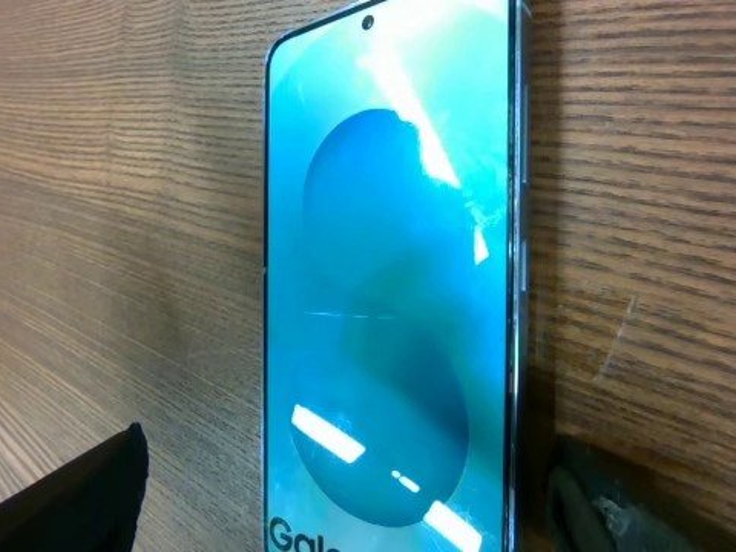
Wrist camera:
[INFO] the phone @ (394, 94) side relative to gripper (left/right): right
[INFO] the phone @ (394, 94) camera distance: 0.108 meters
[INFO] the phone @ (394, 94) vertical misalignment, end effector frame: up 0.062 meters
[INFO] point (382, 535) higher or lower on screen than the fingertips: lower
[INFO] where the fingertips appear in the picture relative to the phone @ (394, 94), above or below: below
